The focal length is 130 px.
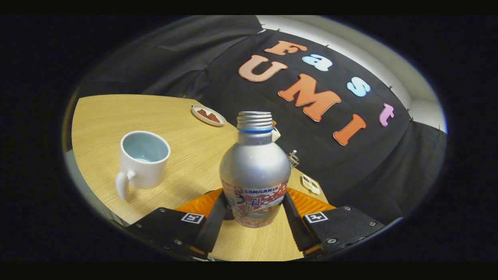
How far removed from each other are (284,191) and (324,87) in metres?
0.959

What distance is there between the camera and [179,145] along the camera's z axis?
36.3 centimetres

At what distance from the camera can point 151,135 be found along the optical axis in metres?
0.184

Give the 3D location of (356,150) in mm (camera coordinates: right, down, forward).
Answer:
(814, 88, 728)

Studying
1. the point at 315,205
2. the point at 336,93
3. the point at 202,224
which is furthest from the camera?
the point at 336,93

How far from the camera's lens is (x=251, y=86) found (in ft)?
2.985

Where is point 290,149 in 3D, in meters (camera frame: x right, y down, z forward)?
(0.292, 0.073, 0.883)

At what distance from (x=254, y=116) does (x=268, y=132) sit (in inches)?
0.73

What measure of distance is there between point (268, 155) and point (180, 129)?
44.5cm

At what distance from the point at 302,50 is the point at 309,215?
1203 mm

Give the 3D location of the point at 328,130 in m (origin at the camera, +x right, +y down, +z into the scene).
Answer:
(0.558, -0.077, 0.788)

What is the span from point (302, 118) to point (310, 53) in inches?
26.78

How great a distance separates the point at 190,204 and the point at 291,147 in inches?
33.80

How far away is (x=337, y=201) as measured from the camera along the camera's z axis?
0.780 m

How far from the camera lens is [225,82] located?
3.197 feet

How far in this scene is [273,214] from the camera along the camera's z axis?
0.423ft

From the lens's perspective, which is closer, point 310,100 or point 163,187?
point 163,187

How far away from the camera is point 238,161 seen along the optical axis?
0.334 feet

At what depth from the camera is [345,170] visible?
767 millimetres

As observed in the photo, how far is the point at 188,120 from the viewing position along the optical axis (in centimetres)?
55.6

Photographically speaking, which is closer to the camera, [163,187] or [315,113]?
[163,187]

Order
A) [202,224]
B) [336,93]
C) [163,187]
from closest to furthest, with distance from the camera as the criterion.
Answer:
1. [202,224]
2. [163,187]
3. [336,93]

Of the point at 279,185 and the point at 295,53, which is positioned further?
the point at 295,53
